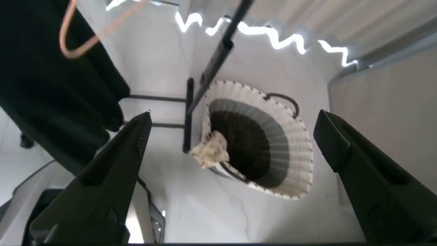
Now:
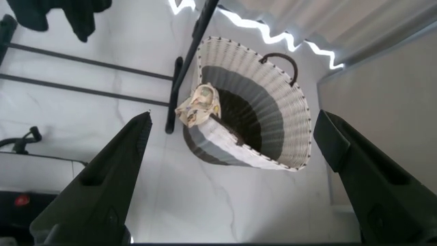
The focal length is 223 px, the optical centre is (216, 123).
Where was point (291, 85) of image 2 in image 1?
[293, 117]
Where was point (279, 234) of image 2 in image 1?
[290, 233]
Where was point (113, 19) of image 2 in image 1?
[126, 47]
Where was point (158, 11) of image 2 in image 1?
[166, 32]
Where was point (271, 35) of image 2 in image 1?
[280, 40]
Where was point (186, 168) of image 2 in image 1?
[203, 182]
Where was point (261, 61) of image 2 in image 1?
[265, 98]
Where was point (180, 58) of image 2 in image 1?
[191, 79]
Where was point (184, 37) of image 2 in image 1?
[193, 56]
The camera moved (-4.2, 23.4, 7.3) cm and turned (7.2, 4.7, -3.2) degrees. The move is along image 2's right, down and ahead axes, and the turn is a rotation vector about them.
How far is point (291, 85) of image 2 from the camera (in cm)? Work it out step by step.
Same point in image 1: (293, 117)
Lens distortion: small
Corrected for the turn = (293, 117) rotated by (-7.2, -4.7, 3.2) degrees = (273, 149)
Parallax in y = 149 − 85 = 64 px
Pixels from centre = 149 − 123 = 26 px
Depth = (focal length × move down − pixels from centre × move ahead) ÷ parallax = (223 × 23.4 − 26 × 7.3) ÷ 64 = (5218.2 − 189.8) ÷ 64 = 5028.4 ÷ 64 = 78.6 cm
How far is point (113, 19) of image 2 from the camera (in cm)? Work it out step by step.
Same point in image 1: (126, 47)
Lens distortion: small
Corrected for the turn = (126, 47) rotated by (-7.2, -4.7, 3.2) degrees = (111, 70)
Parallax in y = 70 − 19 = 51 px
Pixels from centre = 70 − 123 = -53 px
Depth = (focal length × move down − pixels from centre × move ahead) ÷ parallax = (223 × 23.4 − (-53) × 7.3) ÷ 51 = (5218.2 − (-386.9)) ÷ 51 = 5605.1 ÷ 51 = 109.9 cm
